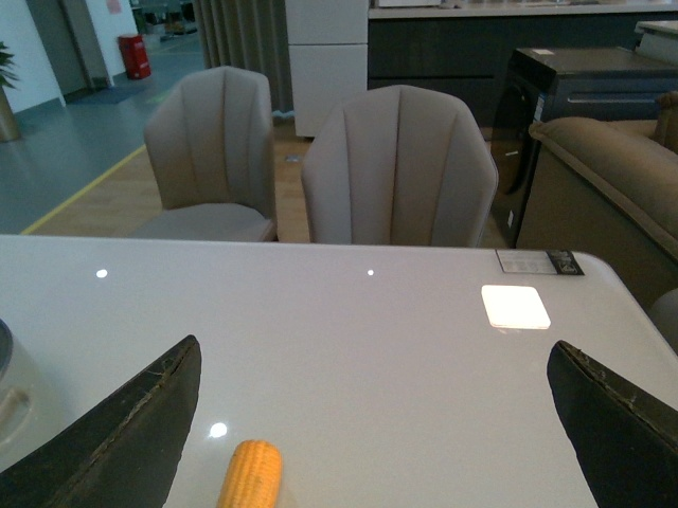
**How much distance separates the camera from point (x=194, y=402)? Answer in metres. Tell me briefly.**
In this image, the depth of point (x=194, y=402) is roughly 0.096 m.

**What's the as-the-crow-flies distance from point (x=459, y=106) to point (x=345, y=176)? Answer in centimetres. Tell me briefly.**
Taking depth into account, point (x=459, y=106) and point (x=345, y=176) are 31.6 cm apart.

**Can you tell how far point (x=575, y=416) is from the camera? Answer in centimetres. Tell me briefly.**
Point (x=575, y=416) lies at roughly 8.8 cm from the camera.

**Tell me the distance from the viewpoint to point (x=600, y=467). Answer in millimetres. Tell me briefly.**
Measured from the camera, point (x=600, y=467) is 82 mm away.

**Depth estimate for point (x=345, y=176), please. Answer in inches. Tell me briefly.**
Point (x=345, y=176) appears at a camera distance of 40.9 in.

